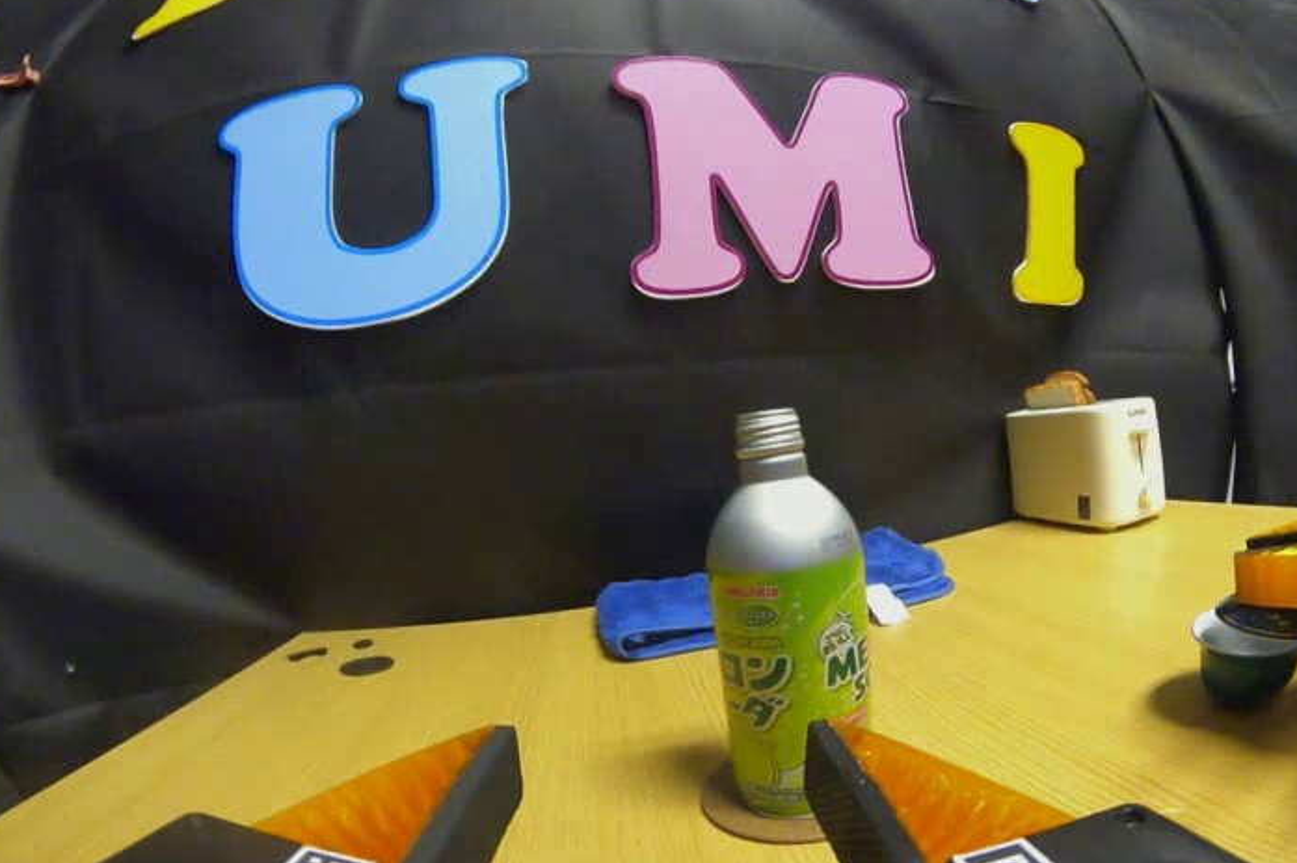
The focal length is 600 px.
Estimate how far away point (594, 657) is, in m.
0.445
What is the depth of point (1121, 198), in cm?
65.7
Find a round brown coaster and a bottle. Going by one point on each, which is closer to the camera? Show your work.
Round brown coaster: pixel (721, 804), depth ≈ 22.4 cm
Bottle: pixel (786, 553), depth ≈ 19.6 cm
Comparison: 19.6 < 22.4
Answer: bottle
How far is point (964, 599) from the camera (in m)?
0.459
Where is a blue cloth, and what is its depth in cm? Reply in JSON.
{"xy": [646, 609], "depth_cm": 50.0}
